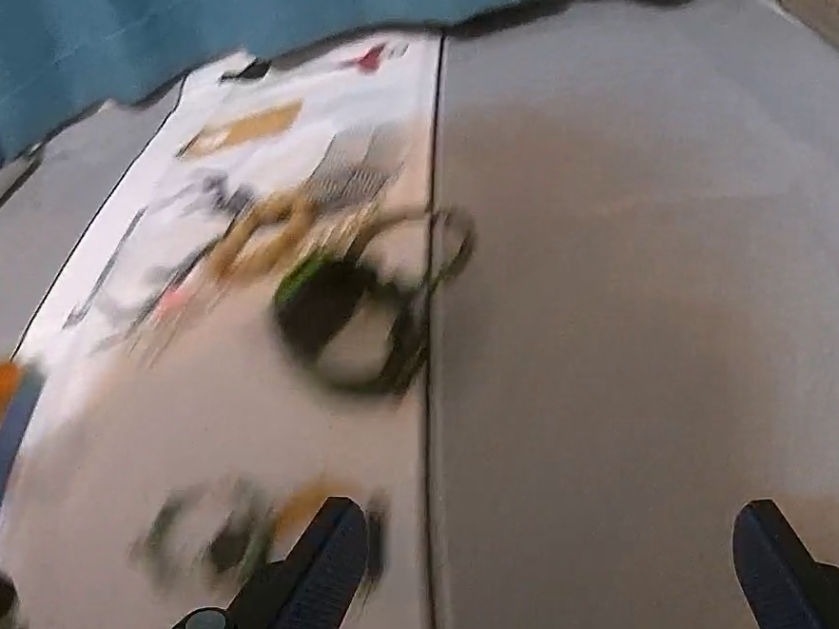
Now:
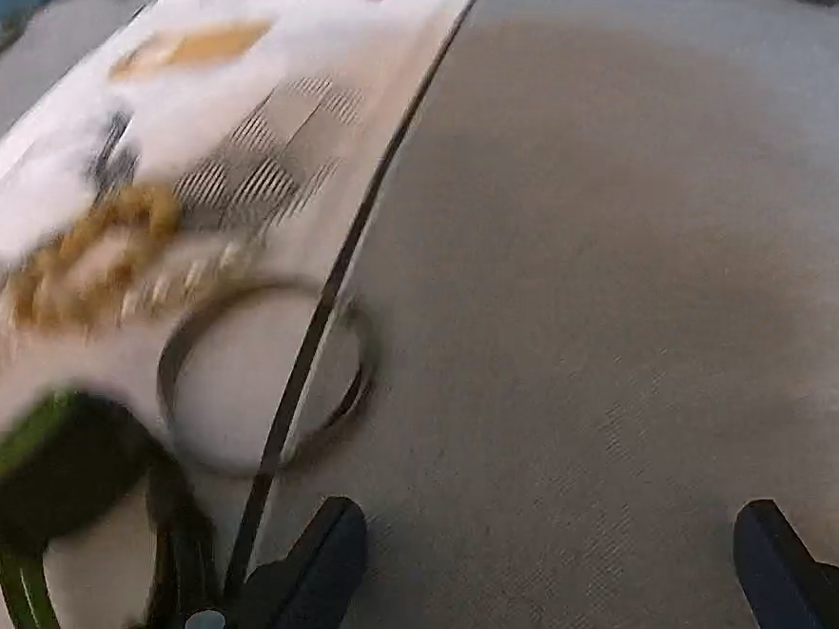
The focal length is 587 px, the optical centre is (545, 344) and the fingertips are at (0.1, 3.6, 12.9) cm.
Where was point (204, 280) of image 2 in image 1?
[353, 226]
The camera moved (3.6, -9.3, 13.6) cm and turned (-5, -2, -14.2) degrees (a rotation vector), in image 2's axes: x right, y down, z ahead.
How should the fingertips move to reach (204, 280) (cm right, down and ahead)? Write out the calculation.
Match in image 1: (353, 226)
Lens distortion: too large to triangulate
Depth by eye ≈ 16.6 cm
Right of the camera ≈ -11.0 cm
Down from the camera ≈ -2.1 cm
From the fingertips = (right, down, depth) − fingertips = (-11.0, -2.1, 16.6) − (0.1, 3.6, 12.9) = (-11.1, -5.7, 3.7) cm
Is that point where the fingertips would close? no
